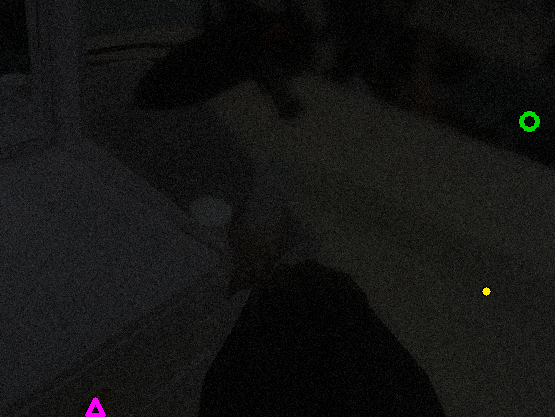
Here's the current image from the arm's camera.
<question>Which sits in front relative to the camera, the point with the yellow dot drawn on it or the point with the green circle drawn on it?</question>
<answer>point with the yellow dot drawn on it</answer>
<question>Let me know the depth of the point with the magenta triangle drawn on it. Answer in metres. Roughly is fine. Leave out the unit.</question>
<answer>0.17</answer>
